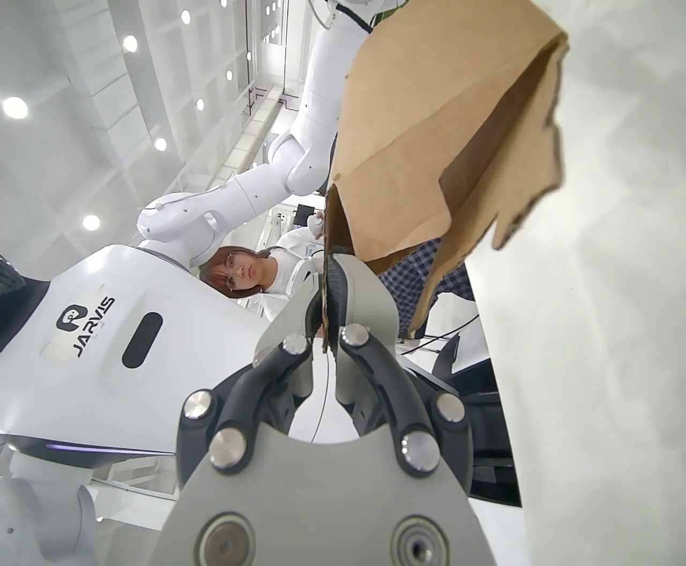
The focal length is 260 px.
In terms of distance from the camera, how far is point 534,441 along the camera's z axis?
24.9 centimetres

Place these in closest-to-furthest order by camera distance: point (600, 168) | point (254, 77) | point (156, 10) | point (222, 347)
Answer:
1. point (600, 168)
2. point (222, 347)
3. point (156, 10)
4. point (254, 77)

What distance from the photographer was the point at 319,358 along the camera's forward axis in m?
0.414

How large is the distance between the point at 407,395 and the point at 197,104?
253.60 inches

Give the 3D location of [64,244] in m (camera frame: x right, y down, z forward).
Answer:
(-3.669, -0.410, 3.147)

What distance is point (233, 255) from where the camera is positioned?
838 millimetres

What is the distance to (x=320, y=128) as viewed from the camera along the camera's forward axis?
43.2 cm

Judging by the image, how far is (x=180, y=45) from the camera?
3974 mm

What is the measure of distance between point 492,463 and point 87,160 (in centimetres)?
520.9

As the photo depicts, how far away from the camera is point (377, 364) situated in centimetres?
7.6

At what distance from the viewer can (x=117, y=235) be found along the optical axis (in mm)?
3839

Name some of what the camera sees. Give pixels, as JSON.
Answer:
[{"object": "carton", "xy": [423, 139]}]

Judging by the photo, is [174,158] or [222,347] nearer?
[222,347]

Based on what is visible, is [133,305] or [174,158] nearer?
[133,305]

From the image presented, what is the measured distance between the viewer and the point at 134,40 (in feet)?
10.744

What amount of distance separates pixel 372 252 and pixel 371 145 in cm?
4.9

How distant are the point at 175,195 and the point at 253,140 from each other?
6438 mm

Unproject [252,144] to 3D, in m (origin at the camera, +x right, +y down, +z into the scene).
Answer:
(-2.027, -3.056, 5.880)
